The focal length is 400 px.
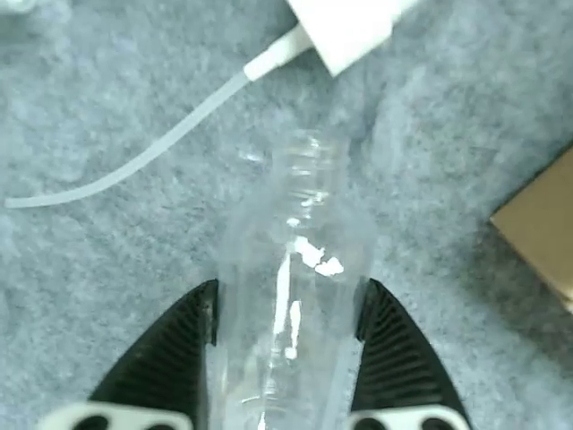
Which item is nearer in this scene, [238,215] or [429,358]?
[429,358]

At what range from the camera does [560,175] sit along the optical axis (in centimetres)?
10.9

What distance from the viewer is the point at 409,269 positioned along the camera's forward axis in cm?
13.3

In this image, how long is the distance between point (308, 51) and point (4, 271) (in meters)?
0.124

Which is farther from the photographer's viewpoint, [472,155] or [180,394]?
[472,155]

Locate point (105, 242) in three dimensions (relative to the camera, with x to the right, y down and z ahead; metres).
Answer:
(-0.062, 0.009, 0.132)

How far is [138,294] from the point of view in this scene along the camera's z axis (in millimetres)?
140

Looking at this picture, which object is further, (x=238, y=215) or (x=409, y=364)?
(x=238, y=215)

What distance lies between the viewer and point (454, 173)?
0.390ft

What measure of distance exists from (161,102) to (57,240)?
0.059 metres

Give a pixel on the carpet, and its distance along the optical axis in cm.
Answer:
(108,296), 14.0 cm

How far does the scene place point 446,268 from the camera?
5.20 inches

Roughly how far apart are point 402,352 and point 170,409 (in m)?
0.053

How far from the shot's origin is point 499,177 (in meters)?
0.119

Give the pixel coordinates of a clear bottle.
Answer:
(295, 216)

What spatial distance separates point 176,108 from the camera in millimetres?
114

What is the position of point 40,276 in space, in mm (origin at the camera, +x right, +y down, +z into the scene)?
(-87, 21, 138)

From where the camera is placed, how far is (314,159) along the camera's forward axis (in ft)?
0.382

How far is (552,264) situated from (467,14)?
6.5 centimetres
